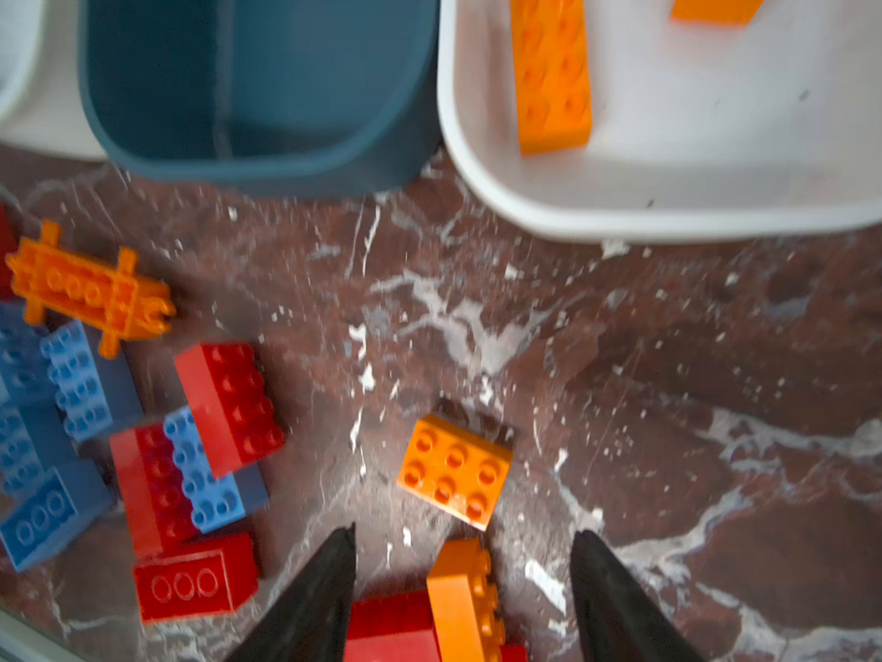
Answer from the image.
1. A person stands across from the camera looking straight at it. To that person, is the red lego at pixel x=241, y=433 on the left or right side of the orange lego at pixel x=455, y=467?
right
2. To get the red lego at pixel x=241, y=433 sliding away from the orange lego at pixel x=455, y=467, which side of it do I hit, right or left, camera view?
right
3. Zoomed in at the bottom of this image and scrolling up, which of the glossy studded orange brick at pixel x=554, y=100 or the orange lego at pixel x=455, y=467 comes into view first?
the orange lego
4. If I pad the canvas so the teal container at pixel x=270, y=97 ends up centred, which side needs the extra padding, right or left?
left
